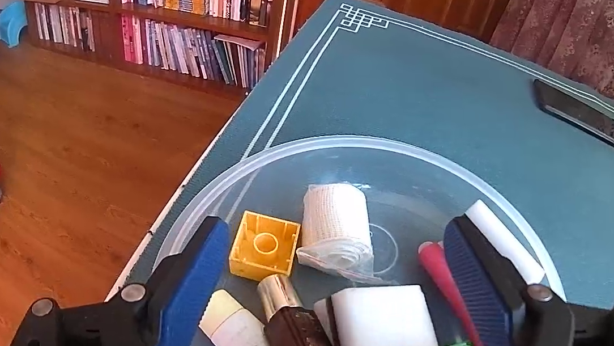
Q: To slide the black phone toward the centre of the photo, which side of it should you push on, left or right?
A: right
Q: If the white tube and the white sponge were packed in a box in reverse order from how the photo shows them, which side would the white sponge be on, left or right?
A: left
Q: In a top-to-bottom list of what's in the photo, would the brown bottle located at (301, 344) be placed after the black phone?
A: yes
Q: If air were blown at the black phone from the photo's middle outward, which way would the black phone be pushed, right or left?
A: right
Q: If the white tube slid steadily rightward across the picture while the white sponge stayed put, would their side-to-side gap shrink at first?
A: yes
